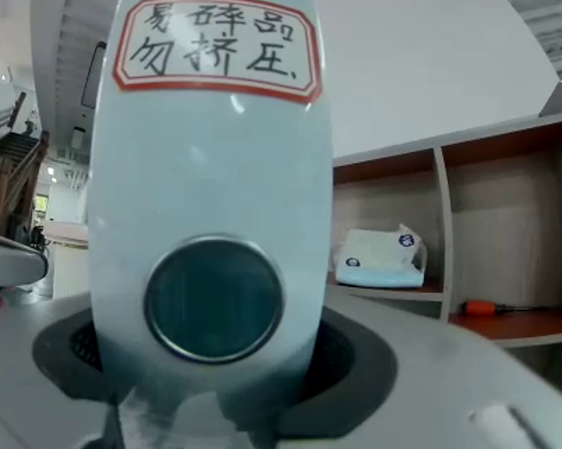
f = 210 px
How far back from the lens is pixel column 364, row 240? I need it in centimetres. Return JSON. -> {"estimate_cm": 37.7}
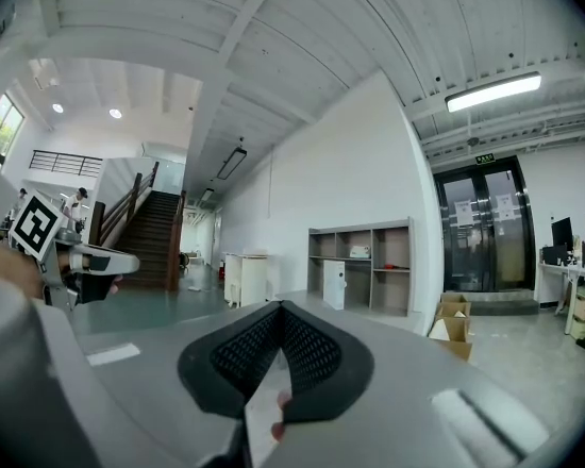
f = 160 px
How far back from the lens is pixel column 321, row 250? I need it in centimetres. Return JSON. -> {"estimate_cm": 154.8}
